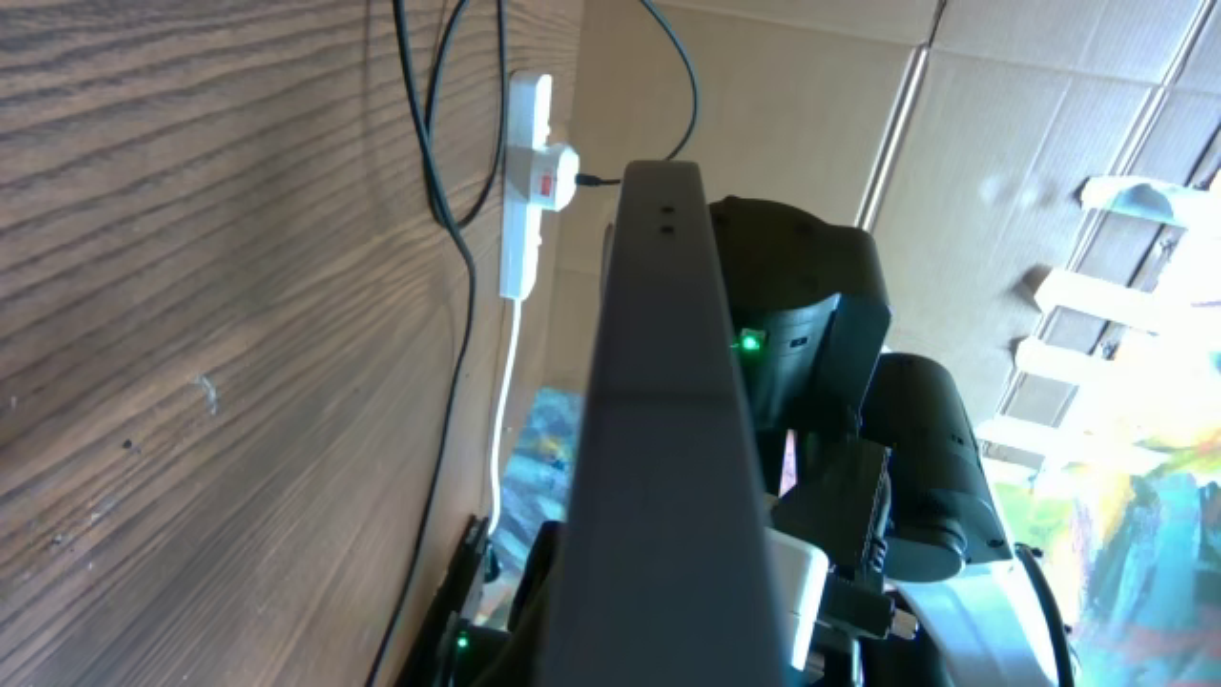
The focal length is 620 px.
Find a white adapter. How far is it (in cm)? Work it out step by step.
Pixel: (540, 165)
Opposite edges: (506, 184), (574, 187)
Apparent size = √((574 − 506)² + (187 − 184)²) = 68 px
Actual size ≈ 6.0 cm
Distance = focal length × actual size / apparent size = 620 × 6.0 / 68 = 54.7 cm
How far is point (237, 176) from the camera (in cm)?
19.8
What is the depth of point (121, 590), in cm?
17.8
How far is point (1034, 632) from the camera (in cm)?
30.3
